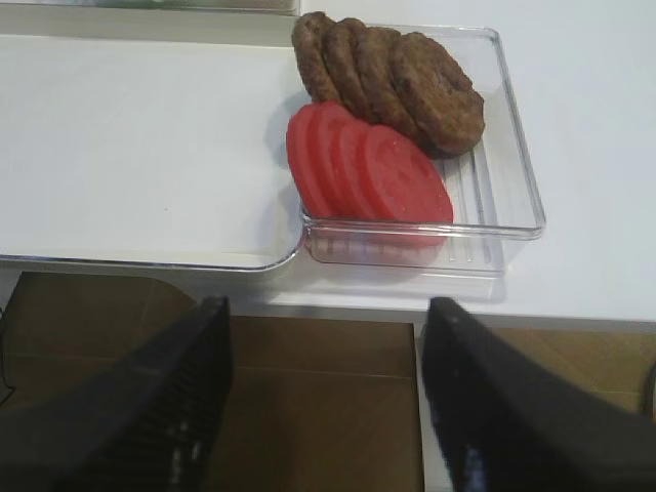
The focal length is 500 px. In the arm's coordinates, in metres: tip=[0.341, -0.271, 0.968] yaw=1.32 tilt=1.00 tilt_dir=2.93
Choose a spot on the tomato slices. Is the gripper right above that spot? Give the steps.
Tomato slices: pixel (369, 174)
Going straight down, the gripper lands at: (342, 456)
Offset right in the picture: about 0.018 m
Offset up in the picture: about 0.133 m
Picture right, in the arm's axes = (cos(yaw), sin(yaw)) = (cos(1.32), sin(1.32)) = (0.248, 0.969)
Picture up, in the arm's axes = (-sin(yaw), cos(yaw)) = (-0.969, 0.248)
Move = offset right * picture right + offset up * picture up = 0.018 * (0.248, 0.969) + 0.133 * (-0.969, 0.248) = (-0.124, 0.050) m
Target = tip + move = (0.341, -0.271) + (-0.124, 0.050) = (0.217, -0.221) m
Length of the move = sqrt((-0.124)^2 + 0.050^2) = 0.134 m
Lined up (within 0.02 m)? 0.134 >= 0.02, so no
